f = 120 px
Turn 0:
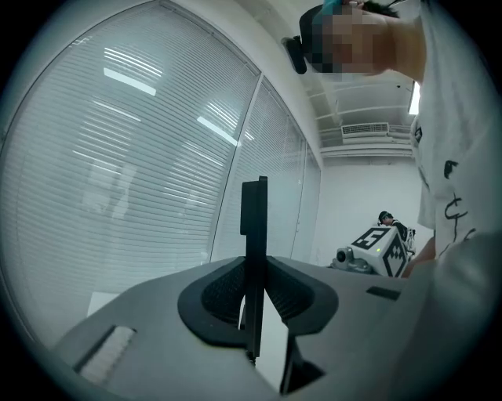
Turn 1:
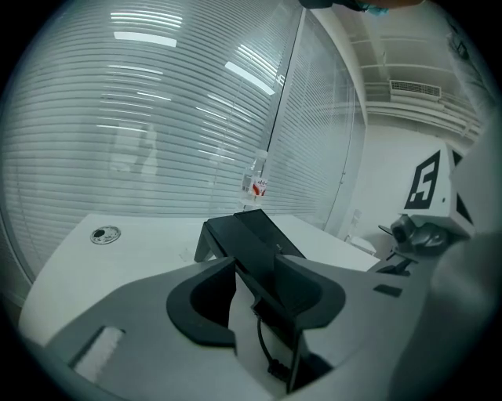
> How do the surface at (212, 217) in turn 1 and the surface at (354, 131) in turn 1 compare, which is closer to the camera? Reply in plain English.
The nearer one is the surface at (212, 217) in turn 1.
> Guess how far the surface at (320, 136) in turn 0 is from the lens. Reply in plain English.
I'd estimate 228cm.
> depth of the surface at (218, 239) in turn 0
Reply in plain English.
57cm from the camera.
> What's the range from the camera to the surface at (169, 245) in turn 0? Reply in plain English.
Around 43cm.
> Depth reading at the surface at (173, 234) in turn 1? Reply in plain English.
Roughly 24cm.
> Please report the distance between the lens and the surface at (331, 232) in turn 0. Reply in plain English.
The camera is 200cm from the surface at (331, 232) in turn 0.
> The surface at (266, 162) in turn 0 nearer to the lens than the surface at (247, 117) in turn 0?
No
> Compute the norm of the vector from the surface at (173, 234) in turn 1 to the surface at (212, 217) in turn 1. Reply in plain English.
It's about 17cm.
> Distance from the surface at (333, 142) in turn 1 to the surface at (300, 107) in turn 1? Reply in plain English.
Somewhere around 49cm.
